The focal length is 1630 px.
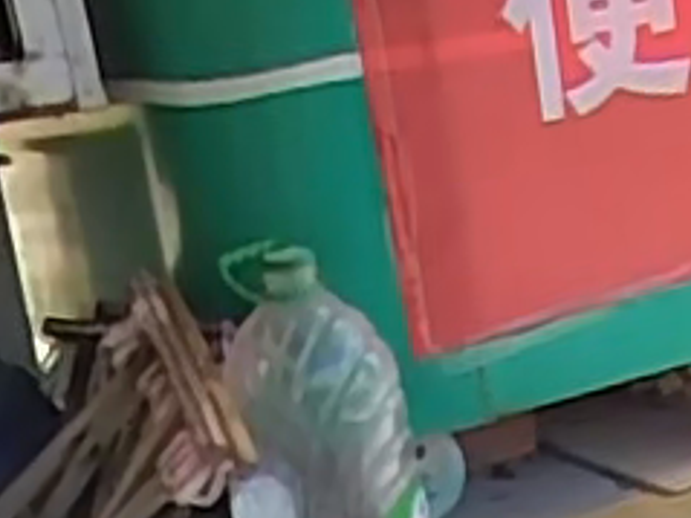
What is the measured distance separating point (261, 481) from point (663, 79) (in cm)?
78.7

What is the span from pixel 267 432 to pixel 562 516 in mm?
485

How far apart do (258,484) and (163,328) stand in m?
0.234

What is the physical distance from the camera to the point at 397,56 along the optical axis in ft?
6.084

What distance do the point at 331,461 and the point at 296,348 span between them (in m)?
0.171

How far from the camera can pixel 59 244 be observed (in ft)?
9.187

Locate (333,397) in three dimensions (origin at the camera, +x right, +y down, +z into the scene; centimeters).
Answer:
(-1.2, 15.4, 182.6)

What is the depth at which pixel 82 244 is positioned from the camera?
9.002 feet

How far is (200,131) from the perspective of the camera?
2012 mm

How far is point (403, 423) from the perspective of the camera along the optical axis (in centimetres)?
183.2

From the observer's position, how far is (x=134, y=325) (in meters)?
1.797

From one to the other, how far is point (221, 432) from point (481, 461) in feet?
2.090

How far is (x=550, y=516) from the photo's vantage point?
2117 millimetres

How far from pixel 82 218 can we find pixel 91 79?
946mm

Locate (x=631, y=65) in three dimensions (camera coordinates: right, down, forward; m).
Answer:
(0.381, -0.259, 2.158)

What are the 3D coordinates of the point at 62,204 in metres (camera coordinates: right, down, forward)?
(-0.439, -0.085, 2.644)

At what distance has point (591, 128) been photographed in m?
2.156

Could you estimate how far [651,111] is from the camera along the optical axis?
2.289 m
